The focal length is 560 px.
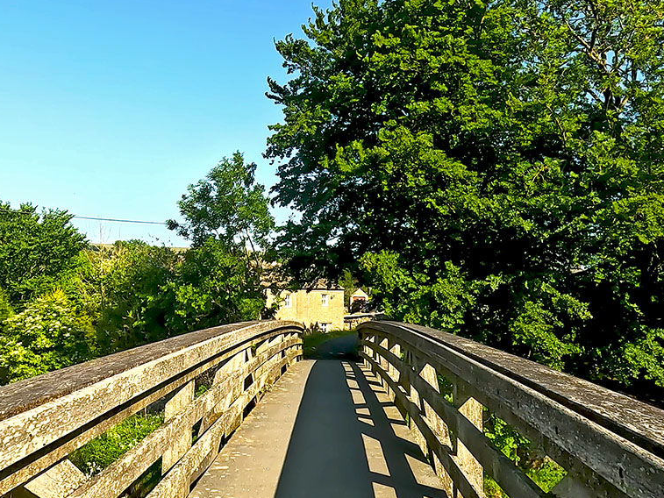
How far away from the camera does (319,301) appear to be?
168 ft

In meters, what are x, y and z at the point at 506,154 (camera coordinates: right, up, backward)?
(5.73, 3.12, -18.66)

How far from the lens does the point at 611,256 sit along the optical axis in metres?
17.1

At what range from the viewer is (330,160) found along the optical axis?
21438 mm

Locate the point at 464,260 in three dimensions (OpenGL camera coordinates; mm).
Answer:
(4598, -399, -19839)

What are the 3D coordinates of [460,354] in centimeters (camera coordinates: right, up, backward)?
(78, -64, -350)

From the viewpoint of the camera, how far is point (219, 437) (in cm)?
451

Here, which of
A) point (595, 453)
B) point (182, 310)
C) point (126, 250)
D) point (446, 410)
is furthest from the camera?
point (126, 250)

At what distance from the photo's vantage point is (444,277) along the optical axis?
1839 cm

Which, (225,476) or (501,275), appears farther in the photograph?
(501,275)

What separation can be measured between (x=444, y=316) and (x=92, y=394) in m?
15.8

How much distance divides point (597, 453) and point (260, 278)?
1092 inches

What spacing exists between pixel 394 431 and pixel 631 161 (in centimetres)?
1379

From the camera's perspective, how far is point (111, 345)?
3203 centimetres

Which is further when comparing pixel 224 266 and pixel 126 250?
pixel 126 250

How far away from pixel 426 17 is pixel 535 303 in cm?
1054

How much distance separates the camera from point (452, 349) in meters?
3.81

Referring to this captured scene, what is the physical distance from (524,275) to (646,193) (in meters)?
4.27

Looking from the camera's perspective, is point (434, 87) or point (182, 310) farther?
point (182, 310)

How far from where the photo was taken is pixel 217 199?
95.2ft

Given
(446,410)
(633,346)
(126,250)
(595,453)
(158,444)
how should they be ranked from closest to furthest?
(595,453) < (158,444) < (446,410) < (633,346) < (126,250)

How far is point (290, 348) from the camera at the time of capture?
12.4 m

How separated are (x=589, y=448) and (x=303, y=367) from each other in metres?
10.6
